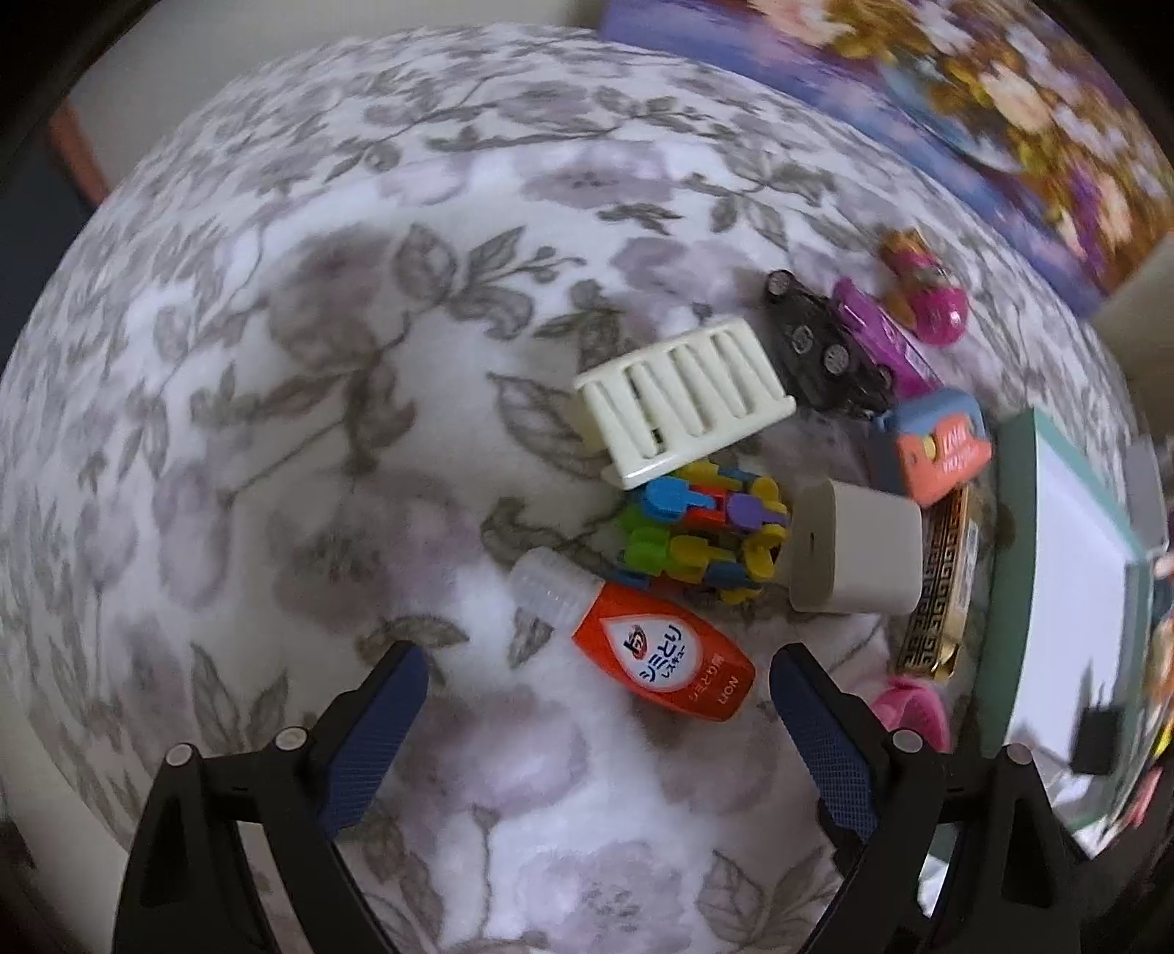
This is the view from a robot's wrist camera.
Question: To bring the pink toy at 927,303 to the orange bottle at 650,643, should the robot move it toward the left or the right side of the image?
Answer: left

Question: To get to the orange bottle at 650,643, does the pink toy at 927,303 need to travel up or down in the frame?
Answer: down

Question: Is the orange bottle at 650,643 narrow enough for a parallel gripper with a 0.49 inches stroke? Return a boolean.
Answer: False

